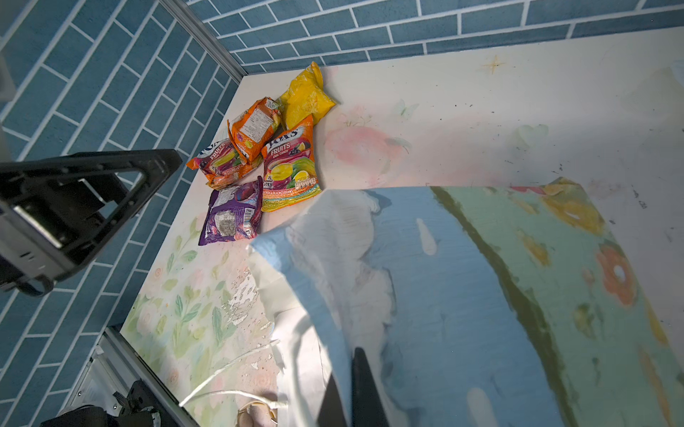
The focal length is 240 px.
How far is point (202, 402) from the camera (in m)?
0.41
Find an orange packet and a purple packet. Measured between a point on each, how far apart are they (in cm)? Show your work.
Orange packet: at (253, 129), depth ≈ 50.1 cm
Purple packet: at (233, 214), depth ≈ 47.0 cm
Offset across the image ≈ 16.8 cm
Depth offset = 50.1 - 47.0 = 3.1 cm
Distance = √(offset across the image² + depth offset²) = √(16.8² + 3.1²) = 17.1 cm
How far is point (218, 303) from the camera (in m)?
0.47
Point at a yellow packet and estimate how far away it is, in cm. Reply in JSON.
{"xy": [305, 100], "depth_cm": 49.6}
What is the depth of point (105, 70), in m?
0.50
